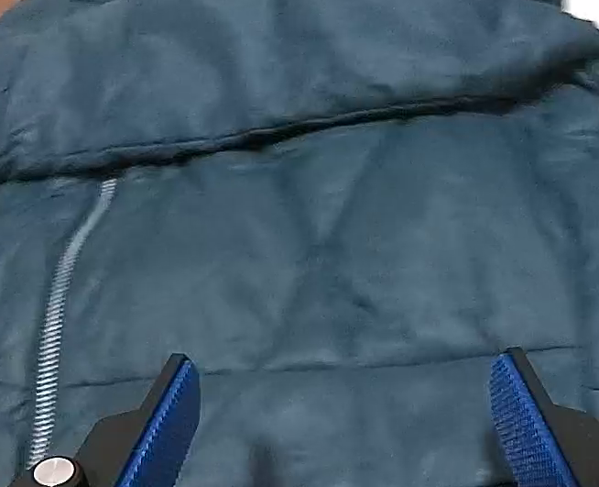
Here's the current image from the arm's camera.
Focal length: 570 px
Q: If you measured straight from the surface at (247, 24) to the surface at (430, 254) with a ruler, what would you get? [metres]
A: 0.163 meters
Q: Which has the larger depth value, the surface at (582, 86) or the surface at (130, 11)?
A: The surface at (130, 11)
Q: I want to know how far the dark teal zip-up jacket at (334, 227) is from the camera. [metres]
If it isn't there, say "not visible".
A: 0.223 meters
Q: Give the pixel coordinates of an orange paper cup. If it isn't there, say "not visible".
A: not visible
